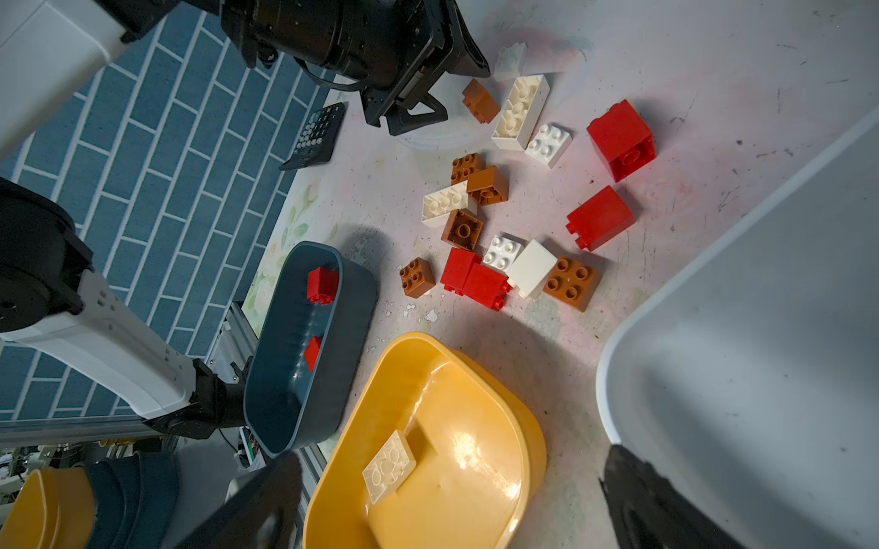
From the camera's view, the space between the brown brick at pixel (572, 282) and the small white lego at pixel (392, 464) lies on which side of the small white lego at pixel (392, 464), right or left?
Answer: Right
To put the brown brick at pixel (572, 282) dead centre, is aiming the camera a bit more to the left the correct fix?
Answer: No
